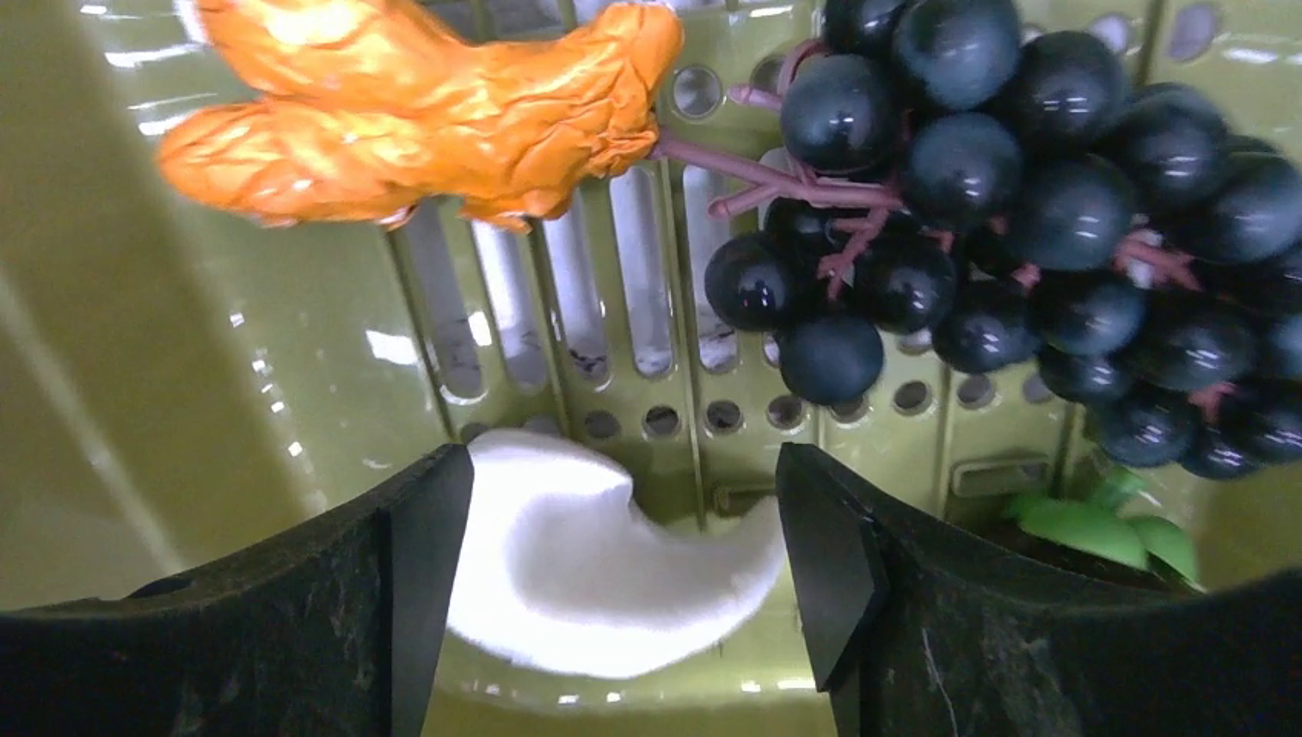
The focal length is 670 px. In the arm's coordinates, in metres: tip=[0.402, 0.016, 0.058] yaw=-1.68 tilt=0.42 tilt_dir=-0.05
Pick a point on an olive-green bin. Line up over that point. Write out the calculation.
Olive-green bin: pixel (223, 349)
Spot straight below the gripper: (630, 405)
Error right in the image ≈ -0.096 m
Error up in the image ≈ 0.019 m
Image right, in the arm's axes = (cos(yaw), sin(yaw)) = (cos(-1.68), sin(-1.68)) = (-0.109, -0.994)
Image up, in the arm's axes = (-sin(yaw), cos(yaw)) = (0.994, -0.109)
Move = error right × image right + error up × image up = -0.096 × (-0.109, -0.994) + 0.019 × (0.994, -0.109) = (0.029, 0.093) m
Goal = tip + move = (0.402, 0.016) + (0.029, 0.093) = (0.431, 0.109) m
Distance to move = √(0.029² + 0.093²) = 0.097 m
Lined up to begin with (within 0.02 m)? 0.097 ≥ 0.02, so no
